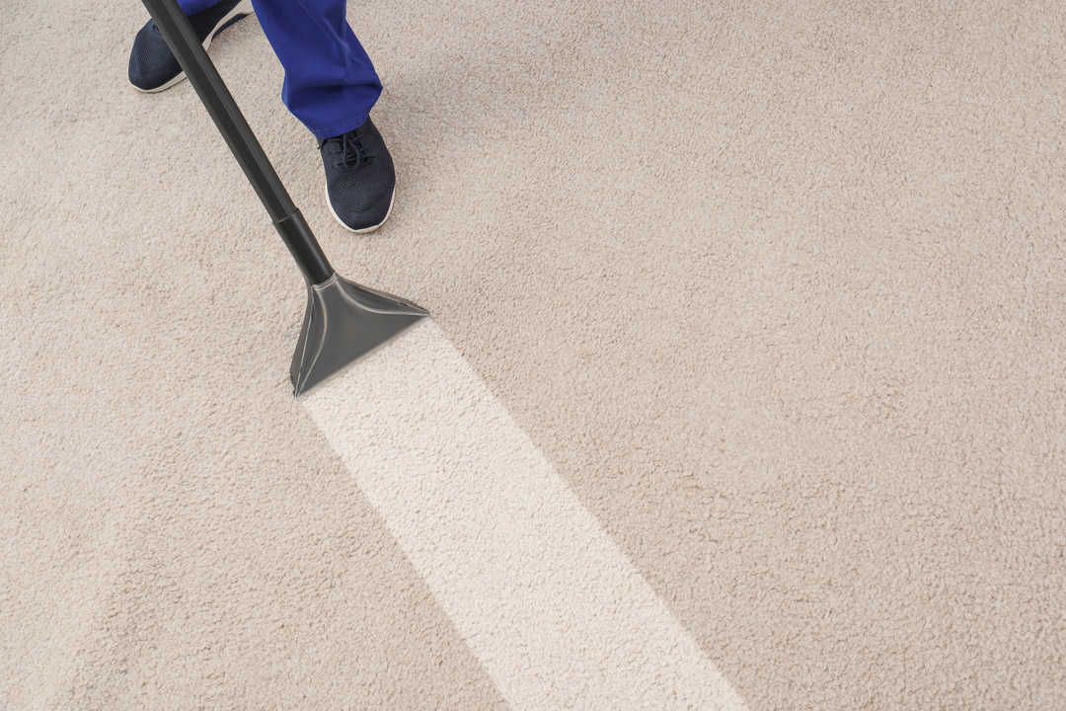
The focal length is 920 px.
Query: In terms of depth, which comes first from the camera: point 792,389 or the shoe sole near 362,228?
A) the shoe sole near 362,228 B) point 792,389
Result: B)
Query: Estimate how far from the lens point 96,280 is.
A) 1.50 metres B) 1.01 metres
Result: A)
Query: the depth at the shoe near 358,178?
A) 1.47 metres B) 7.08 metres C) 0.67 metres D) 3.23 metres
Result: A)
Query: Is the dark gray nozzle near 344,327 less than 0.95 metres out from the lens?
A) Yes B) No
Result: B)
Query: camera to point 336,322 distance pls
A) 5.58 metres B) 2.72 metres C) 1.33 metres D) 0.65 metres
Result: C)
Query: Please tell me the depth of point 1003,415 as seen from the camera.
A) 1.21 metres B) 2.47 metres
Result: A)
Query: Distance between the shoe sole near 362,228 and point 1003,415 please
A) 0.25 metres B) 0.39 metres C) 0.97 metres D) 0.62 metres
Result: C)
